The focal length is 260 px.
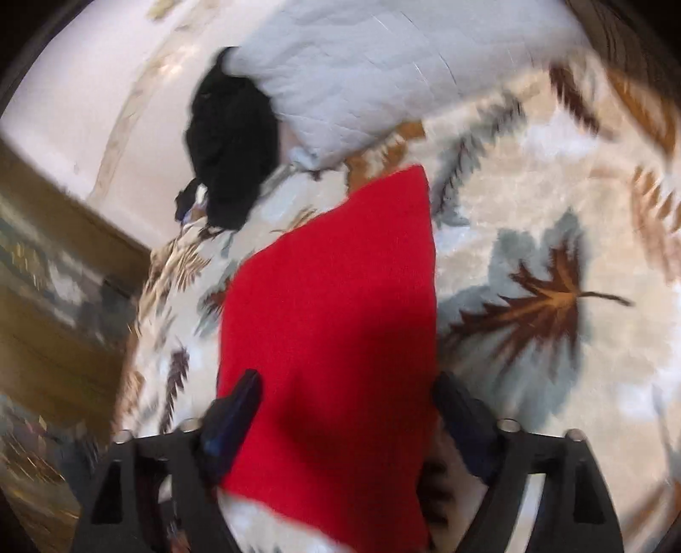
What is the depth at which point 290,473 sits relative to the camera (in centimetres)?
13.4

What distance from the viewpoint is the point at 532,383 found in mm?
117

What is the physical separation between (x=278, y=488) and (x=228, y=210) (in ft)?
1.64

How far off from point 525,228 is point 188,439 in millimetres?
229

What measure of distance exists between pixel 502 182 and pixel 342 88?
0.23 metres

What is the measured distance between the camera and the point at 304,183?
37.5 cm

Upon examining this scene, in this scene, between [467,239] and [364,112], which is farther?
[364,112]

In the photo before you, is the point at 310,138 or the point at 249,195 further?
the point at 249,195

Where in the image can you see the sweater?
[336, 323]

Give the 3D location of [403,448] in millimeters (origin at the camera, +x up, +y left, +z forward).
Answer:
(-77, -30, 117)

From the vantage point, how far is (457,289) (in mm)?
173

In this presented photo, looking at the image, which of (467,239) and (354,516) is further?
(467,239)

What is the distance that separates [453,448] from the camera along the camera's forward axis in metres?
0.12

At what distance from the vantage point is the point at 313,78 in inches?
10.24

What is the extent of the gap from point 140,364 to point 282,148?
0.62 metres

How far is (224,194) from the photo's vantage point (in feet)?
1.55

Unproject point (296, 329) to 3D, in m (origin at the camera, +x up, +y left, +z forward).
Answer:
(-0.021, 0.033, 0.180)

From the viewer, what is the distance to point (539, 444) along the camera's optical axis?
5.6 cm
